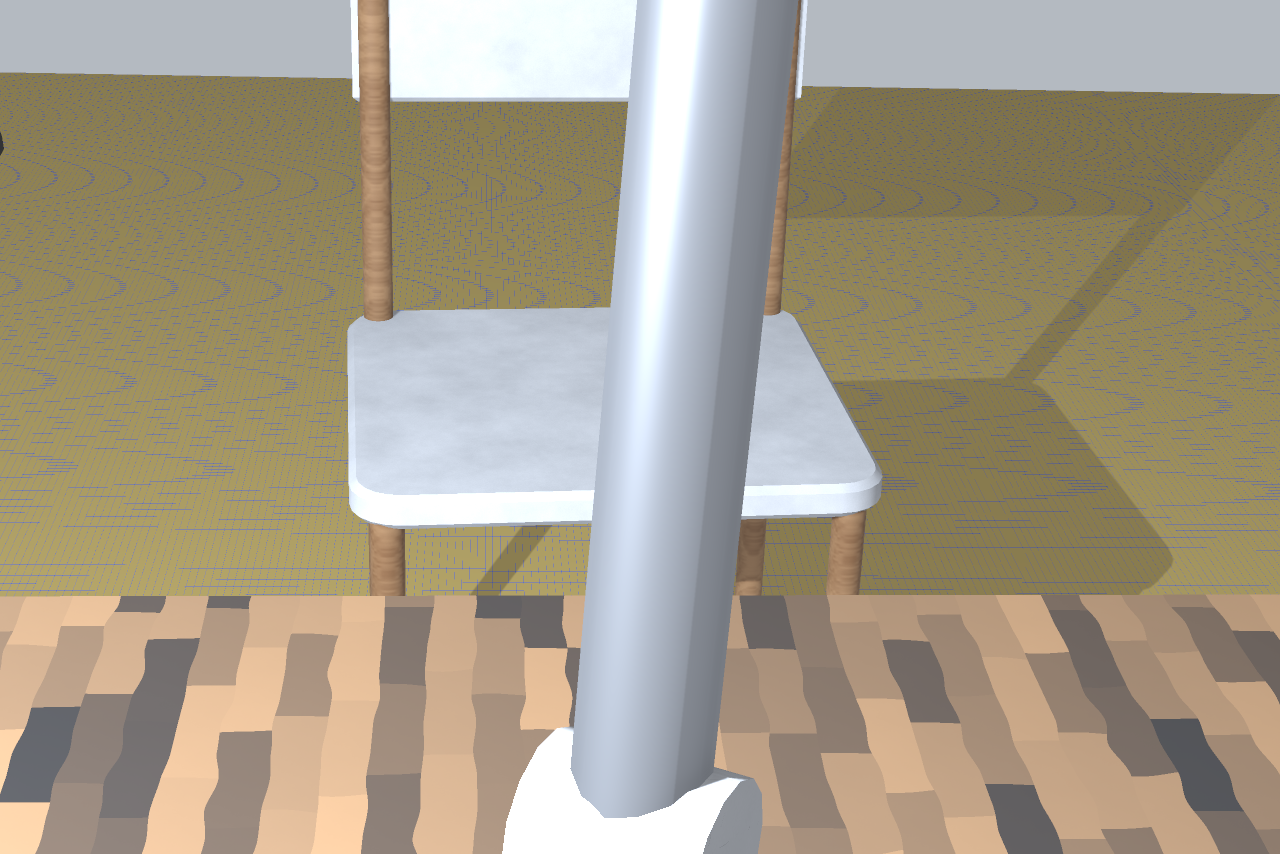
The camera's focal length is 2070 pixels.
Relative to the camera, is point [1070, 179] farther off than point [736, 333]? yes
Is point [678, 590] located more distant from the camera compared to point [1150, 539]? no
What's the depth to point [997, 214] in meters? 3.84
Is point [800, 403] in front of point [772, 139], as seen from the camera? no
